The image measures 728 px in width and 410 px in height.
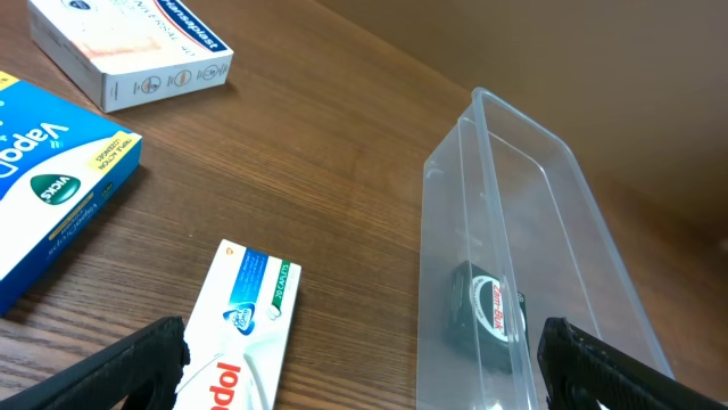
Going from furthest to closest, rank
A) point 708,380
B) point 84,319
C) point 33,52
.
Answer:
1. point 708,380
2. point 33,52
3. point 84,319

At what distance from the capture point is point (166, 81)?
0.885ft

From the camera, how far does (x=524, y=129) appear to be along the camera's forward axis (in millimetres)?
378

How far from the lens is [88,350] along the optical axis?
6.79 inches

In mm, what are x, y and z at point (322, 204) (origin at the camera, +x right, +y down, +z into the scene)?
(-35, -1, 303)

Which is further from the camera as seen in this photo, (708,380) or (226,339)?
(708,380)

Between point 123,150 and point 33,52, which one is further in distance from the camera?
point 33,52

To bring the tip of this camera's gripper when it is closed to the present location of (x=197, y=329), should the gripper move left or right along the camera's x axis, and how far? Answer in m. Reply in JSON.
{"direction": "left", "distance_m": 0.081}

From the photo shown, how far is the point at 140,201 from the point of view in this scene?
0.747 ft

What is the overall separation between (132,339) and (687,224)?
1.080m

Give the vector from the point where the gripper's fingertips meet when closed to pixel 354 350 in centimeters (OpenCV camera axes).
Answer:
(-0.6, 6.1, 14.6)

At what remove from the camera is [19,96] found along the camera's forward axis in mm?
200

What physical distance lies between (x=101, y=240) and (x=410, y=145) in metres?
0.312

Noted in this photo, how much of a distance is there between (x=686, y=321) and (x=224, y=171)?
646 millimetres

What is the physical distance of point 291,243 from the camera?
0.266m

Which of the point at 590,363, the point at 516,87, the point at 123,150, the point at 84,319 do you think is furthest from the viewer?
the point at 516,87

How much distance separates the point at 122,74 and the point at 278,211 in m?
0.134

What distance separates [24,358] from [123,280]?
0.161ft

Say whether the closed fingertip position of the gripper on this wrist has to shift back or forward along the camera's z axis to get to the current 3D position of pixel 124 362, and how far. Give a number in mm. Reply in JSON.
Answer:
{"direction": "back", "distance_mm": 23}

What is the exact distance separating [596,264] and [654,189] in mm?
619

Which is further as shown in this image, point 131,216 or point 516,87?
point 516,87

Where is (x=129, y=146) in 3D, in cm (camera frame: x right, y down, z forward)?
(-13.9, -3.5, 21.6)

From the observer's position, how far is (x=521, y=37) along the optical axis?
54.9 centimetres

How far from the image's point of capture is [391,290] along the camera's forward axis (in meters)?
0.287

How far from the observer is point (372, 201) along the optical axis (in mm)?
337

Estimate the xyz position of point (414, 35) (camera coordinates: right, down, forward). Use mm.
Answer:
(75, -258, 561)

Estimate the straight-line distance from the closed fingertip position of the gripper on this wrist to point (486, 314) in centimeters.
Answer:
13.6
